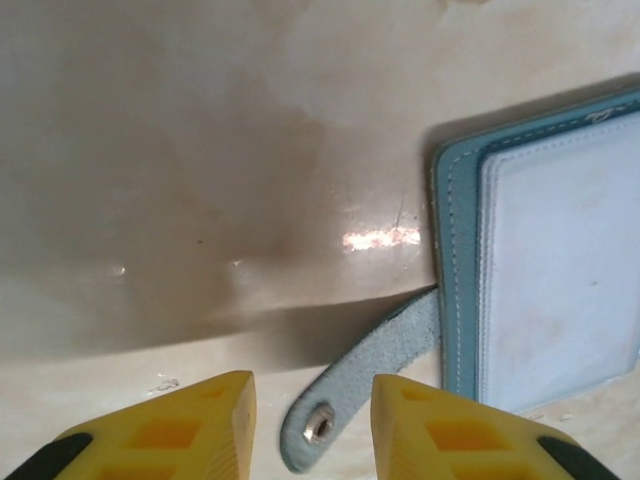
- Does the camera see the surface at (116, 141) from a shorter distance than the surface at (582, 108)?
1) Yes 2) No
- 1) Yes
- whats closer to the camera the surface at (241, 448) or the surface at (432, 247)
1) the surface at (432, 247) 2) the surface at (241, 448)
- 2) the surface at (241, 448)
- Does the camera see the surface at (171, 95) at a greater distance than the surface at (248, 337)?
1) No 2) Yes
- 1) No
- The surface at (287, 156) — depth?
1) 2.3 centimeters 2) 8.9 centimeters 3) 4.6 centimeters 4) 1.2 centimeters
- 2) 8.9 centimeters
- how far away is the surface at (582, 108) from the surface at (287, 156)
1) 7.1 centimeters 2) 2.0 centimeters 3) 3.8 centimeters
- 1) 7.1 centimeters
